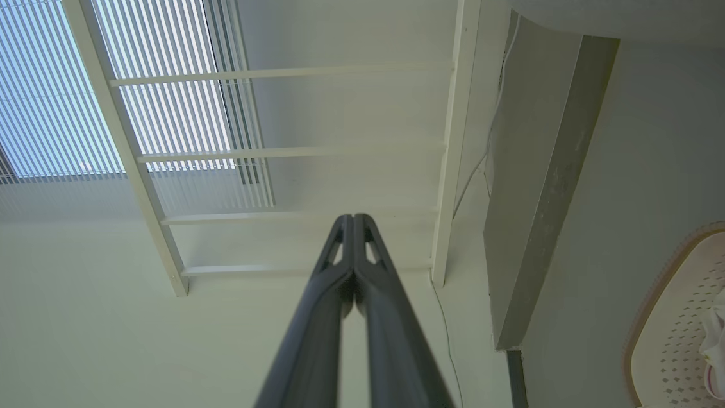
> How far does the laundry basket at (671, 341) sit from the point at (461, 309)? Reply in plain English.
About 646 mm.
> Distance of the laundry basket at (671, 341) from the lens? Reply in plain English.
401 mm or so.
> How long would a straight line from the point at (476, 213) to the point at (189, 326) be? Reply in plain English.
~1034 mm
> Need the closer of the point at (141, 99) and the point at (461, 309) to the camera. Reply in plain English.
It looks like the point at (141, 99) is nearer.
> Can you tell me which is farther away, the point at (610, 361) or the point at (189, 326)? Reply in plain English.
My answer is the point at (189, 326).
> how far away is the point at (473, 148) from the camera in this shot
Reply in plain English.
The point at (473, 148) sits about 1036 mm away.
